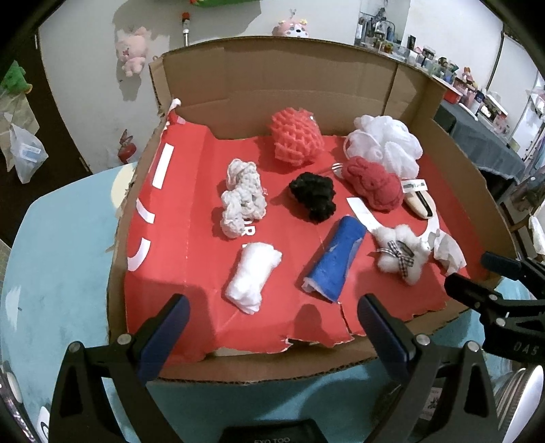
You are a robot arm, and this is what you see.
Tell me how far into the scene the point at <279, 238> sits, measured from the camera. Its depth is about 17.8 cm.
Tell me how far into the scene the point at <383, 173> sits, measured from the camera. Its depth is about 18.4 cm.
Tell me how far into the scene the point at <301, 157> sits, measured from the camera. Its depth is about 19.1 cm.
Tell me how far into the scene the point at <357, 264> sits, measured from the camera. Its depth is about 16.7 cm.
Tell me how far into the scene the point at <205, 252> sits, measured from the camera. Its depth is about 16.6 cm.
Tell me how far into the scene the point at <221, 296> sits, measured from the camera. Its depth is about 15.0 cm.
